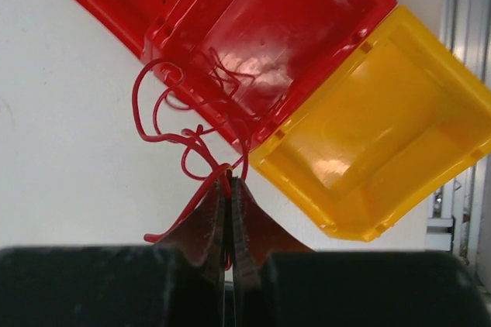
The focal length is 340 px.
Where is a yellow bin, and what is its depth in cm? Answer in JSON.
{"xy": [401, 121], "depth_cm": 31.5}
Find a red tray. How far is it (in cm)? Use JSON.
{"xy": [273, 15], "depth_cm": 31.5}
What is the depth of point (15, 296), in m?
0.03
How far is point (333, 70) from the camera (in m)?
0.25
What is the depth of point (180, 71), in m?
0.32
